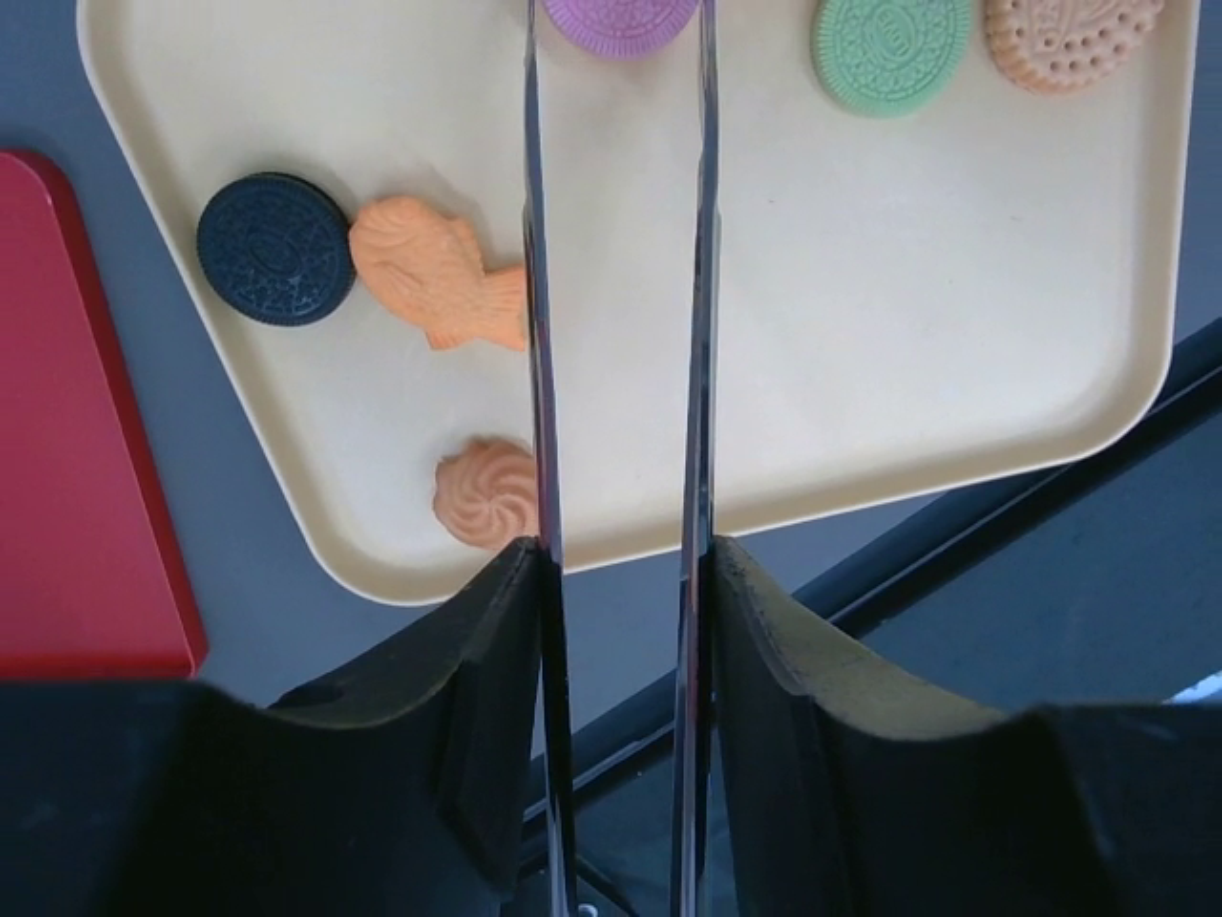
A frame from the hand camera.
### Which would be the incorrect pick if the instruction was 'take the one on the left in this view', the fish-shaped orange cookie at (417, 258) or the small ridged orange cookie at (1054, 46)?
the small ridged orange cookie

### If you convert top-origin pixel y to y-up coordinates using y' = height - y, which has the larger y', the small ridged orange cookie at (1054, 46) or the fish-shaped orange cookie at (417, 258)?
the small ridged orange cookie

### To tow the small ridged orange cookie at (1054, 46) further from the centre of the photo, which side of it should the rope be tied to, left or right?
right

